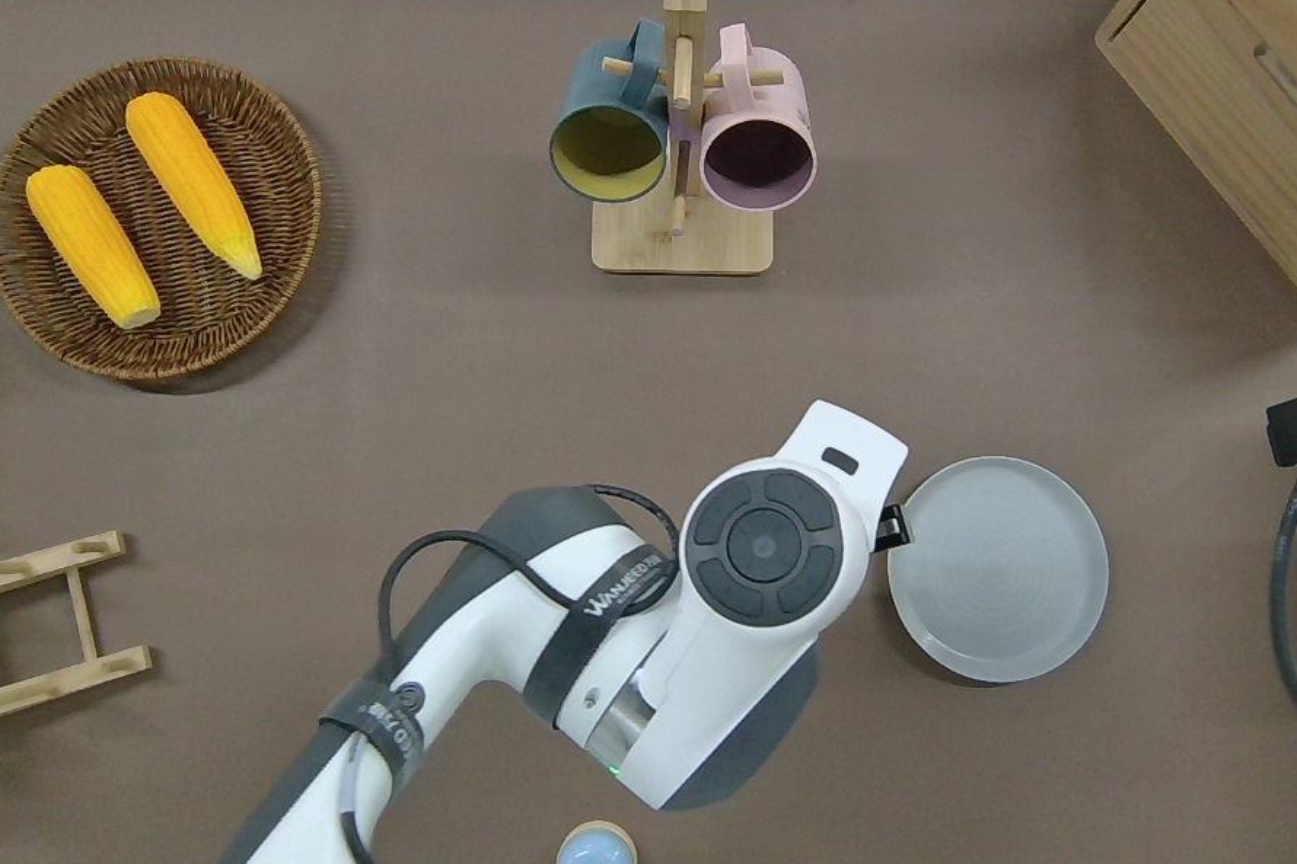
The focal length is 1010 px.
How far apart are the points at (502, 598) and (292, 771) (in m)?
0.110
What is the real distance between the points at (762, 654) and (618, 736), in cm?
8.1
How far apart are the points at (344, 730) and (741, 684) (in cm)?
16.6
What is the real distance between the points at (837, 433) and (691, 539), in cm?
17.5
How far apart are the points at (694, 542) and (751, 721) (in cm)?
9.0
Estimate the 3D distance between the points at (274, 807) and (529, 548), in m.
0.146
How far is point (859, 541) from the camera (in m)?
0.450
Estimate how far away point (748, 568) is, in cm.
42.6
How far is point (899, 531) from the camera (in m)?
0.662
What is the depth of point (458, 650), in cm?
45.5
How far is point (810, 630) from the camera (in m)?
0.437
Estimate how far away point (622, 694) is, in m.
0.455
